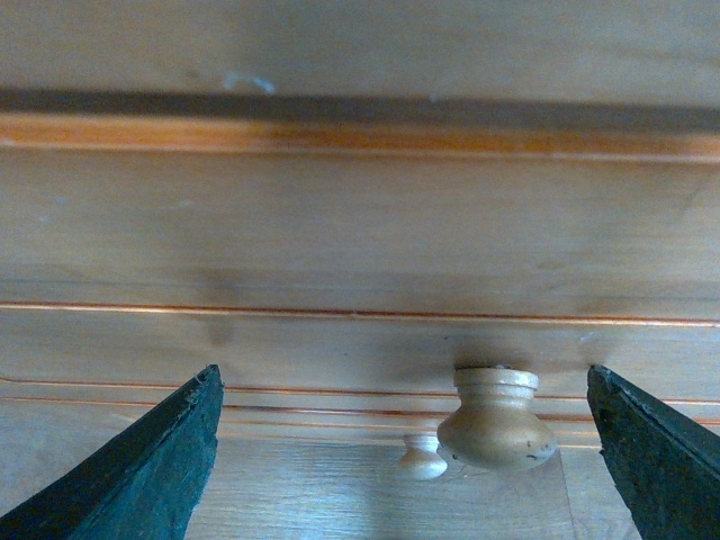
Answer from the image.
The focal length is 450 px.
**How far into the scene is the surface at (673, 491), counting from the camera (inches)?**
approximately 3.0 in

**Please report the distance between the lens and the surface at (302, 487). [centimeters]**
approximately 38.5 cm

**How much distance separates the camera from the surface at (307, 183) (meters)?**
approximately 0.048 m

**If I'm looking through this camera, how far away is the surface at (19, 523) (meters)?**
approximately 0.058 m

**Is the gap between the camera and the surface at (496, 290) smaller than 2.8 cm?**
no

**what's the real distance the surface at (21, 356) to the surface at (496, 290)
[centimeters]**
approximately 11.5 cm

